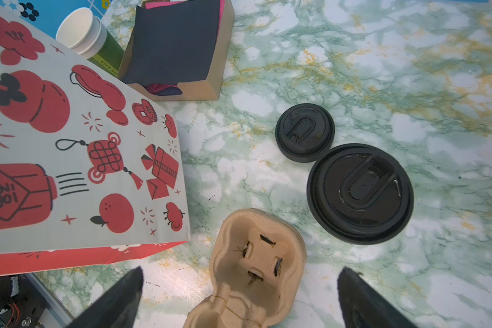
**Question:** If this photo were flipped vertically, top to bottom, would the black lid near (359, 188) be on the left or right side of the brown cup carrier near (259, 253)?
**Answer:** Right.

**Question:** For the black lid near (359, 188) and the brown cup carrier near (259, 253) to be equally far from the camera by moving only the brown cup carrier near (259, 253), should the brown cup carrier near (259, 253) go toward the camera or away from the camera?
**Answer:** Toward the camera.

**Question:** Turn the image a quarter turn anticlockwise: which of the brown cup carrier near (259, 253) or the black lid near (359, 188) is then nearer the right-hand edge?
**Answer:** The brown cup carrier.

**Question:** Measuring each object's horizontal distance from the right edge of the image, which is closer, the black lid near (359, 188) or the brown cup carrier near (259, 253)?
**Answer:** The black lid.

